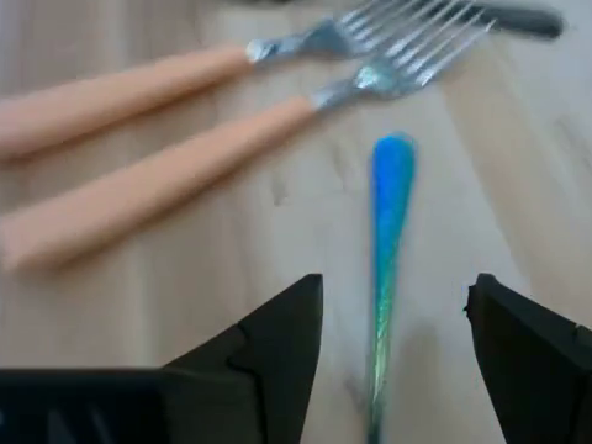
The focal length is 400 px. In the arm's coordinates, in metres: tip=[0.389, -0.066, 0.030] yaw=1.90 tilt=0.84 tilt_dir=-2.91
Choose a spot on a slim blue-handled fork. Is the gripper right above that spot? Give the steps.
Slim blue-handled fork: pixel (385, 234)
Going straight down, the gripper lands at: (375, 322)
Offset right in the picture ≈ 0.004 m
Offset up in the picture ≈ 0.033 m
Picture right, in the arm's axes = (cos(yaw), sin(yaw)) = (cos(1.90), sin(1.90)) = (-0.323, 0.946)
Picture up, in the arm's axes = (-sin(yaw), cos(yaw)) = (-0.946, -0.323)
Move = offset right · picture right + offset up · picture up = 0.004 · (-0.323, 0.946) + 0.033 · (-0.946, -0.323) = (-0.033, -0.007) m
New position = tip + move = (0.389, -0.066) + (-0.033, -0.007) = (0.356, -0.073) m
Length of the move = √((-0.033)² + (-0.007)²) = 0.034 m
Lined up (within 0.02 m)? 0.034 ≥ 0.02, so no
